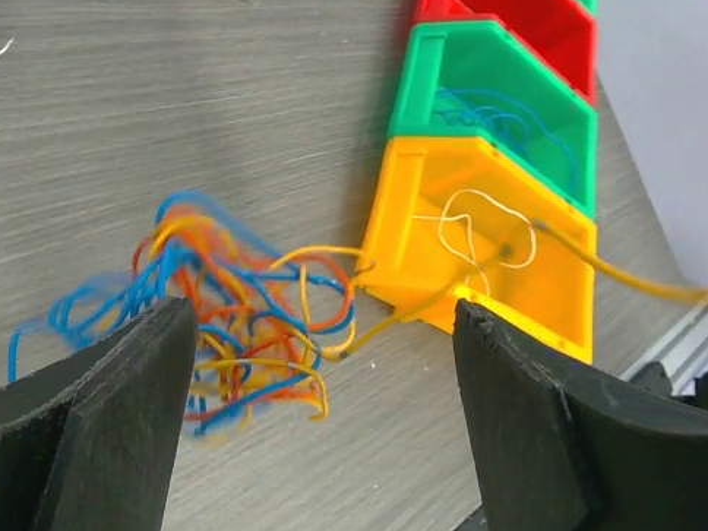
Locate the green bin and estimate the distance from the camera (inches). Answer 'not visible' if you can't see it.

(x=489, y=82), 19.7 in

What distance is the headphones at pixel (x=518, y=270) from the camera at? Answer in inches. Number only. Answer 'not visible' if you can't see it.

not visible

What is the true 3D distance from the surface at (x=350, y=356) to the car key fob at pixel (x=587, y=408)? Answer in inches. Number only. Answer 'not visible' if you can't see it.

not visible

